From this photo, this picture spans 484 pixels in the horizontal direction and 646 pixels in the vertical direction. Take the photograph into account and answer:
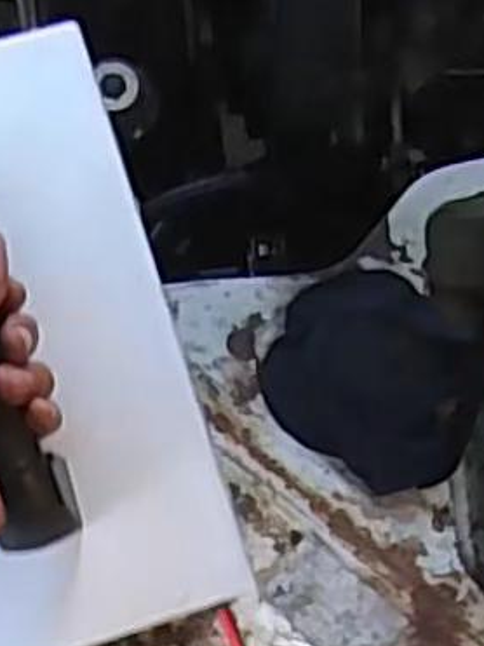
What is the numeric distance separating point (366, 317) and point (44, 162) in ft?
0.885

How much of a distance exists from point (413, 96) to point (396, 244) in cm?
12.0

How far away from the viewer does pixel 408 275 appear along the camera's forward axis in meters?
0.756

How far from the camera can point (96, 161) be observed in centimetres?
52.7

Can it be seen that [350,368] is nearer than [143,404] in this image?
No

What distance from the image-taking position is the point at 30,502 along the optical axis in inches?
18.54

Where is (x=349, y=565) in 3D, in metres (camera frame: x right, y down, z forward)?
(0.069, 0.157, 0.712)

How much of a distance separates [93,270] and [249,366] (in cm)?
23.9

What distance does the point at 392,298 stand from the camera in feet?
2.451

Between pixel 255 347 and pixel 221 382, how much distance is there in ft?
0.103

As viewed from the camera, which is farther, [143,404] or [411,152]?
[411,152]

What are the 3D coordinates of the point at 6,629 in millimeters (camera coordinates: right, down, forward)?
(-100, 129, 470)

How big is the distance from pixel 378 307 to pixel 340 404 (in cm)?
7.0

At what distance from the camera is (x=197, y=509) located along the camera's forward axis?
48.6 cm

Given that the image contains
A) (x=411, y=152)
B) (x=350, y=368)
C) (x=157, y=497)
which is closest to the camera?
(x=157, y=497)

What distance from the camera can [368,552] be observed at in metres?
0.714

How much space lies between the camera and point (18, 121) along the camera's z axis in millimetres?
533

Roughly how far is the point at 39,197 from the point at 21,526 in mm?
151

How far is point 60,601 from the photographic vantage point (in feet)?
1.554

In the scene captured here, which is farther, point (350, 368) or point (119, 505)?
point (350, 368)

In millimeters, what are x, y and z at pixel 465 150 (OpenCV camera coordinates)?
(166, -126, 835)

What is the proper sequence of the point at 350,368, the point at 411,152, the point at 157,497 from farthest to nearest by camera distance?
the point at 411,152 → the point at 350,368 → the point at 157,497

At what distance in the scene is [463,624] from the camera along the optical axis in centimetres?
69.7
